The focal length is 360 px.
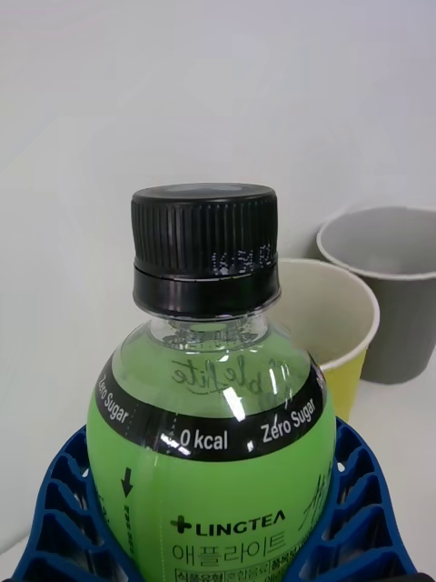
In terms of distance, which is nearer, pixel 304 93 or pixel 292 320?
pixel 304 93

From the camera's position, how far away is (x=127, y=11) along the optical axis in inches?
12.33

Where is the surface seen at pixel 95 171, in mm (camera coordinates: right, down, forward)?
(-117, -118, 344)

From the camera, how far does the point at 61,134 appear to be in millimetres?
317

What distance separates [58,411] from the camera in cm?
43.1

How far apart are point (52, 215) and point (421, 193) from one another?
630 mm

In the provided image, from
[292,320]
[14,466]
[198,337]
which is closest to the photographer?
[198,337]

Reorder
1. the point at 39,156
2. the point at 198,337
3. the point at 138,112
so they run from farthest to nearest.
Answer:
the point at 138,112 > the point at 39,156 > the point at 198,337

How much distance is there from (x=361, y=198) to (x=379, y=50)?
20.6 centimetres

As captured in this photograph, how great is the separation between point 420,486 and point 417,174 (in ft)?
1.652

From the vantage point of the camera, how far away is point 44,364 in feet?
1.293

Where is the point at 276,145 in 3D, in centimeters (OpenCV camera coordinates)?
(7.7, -18.9, 45.4)

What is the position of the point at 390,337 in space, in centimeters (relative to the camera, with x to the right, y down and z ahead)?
(24.5, 6.3, 50.1)

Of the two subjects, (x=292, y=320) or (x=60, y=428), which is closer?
(x=60, y=428)

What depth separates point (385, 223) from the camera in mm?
583

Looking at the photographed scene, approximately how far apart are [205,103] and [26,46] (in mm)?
173

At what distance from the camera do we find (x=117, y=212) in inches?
14.57

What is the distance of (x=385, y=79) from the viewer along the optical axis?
50.2 centimetres

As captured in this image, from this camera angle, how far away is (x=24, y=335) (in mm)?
367

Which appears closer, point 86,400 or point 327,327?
point 86,400

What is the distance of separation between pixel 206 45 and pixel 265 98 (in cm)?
9.2

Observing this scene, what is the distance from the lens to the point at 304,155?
0.485 meters

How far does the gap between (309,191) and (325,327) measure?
198 millimetres
